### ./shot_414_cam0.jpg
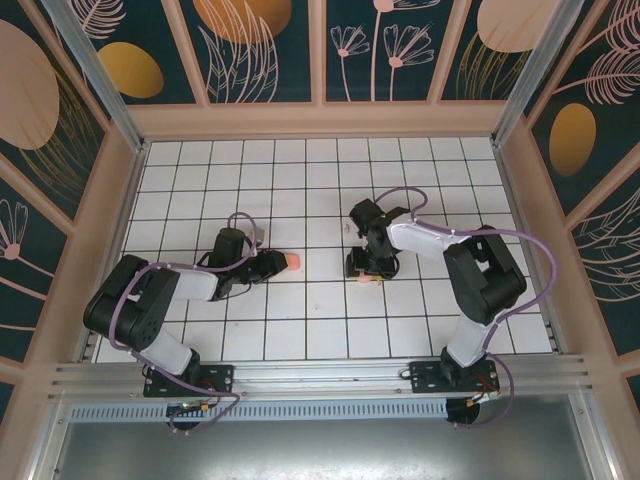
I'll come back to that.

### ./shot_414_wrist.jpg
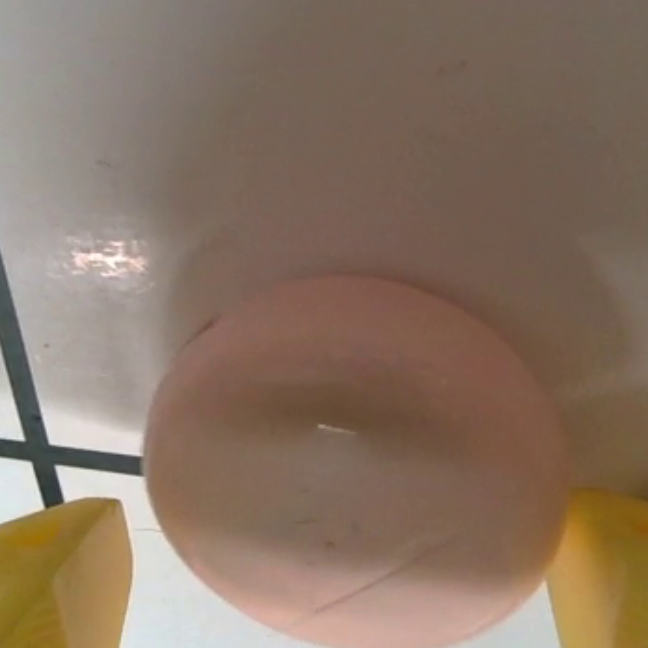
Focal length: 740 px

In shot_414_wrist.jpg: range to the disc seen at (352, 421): 73 millimeters
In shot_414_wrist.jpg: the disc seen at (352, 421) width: 48 millimeters
